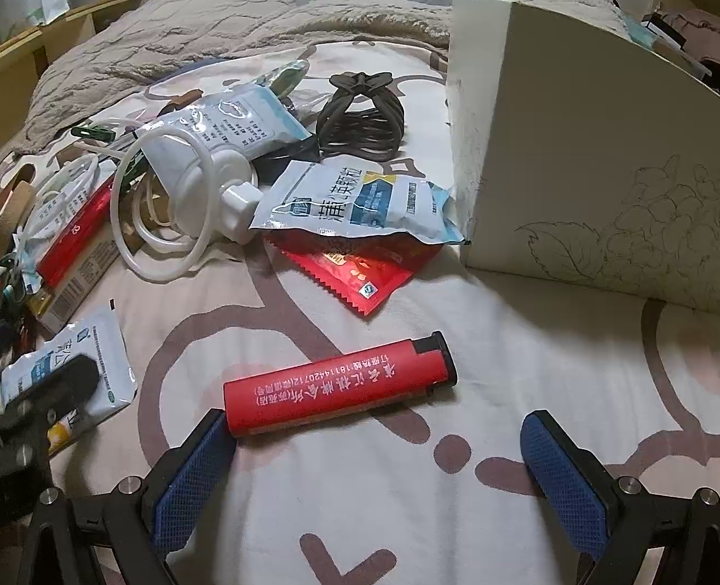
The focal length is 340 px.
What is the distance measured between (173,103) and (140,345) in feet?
0.65

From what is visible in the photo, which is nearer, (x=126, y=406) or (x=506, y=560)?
(x=506, y=560)

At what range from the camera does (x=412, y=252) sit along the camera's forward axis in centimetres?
15.3

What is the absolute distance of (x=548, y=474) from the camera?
0.08 m

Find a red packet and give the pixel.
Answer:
(367, 268)

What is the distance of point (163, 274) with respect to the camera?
15.6cm

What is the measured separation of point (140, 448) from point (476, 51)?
22.1 cm

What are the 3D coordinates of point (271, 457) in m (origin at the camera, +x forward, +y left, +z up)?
(0.100, 0.030, -0.054)

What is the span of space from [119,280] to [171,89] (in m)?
0.40

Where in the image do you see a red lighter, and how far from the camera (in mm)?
(339,386), 106 mm

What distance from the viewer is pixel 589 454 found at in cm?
6.9

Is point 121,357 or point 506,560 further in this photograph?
point 121,357

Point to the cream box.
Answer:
(624,159)

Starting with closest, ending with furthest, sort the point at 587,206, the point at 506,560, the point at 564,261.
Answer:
1. the point at 506,560
2. the point at 587,206
3. the point at 564,261

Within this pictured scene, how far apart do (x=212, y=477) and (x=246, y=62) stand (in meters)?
0.50

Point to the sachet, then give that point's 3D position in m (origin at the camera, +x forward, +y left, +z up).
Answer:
(98, 339), at (0.133, 0.133, -0.021)

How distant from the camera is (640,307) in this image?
13.2cm

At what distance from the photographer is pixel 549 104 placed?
0.09 metres

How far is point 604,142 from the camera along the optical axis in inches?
3.45

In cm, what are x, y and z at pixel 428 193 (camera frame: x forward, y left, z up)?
(16.3, -3.4, 5.0)

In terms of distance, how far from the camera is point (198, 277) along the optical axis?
15.4 cm
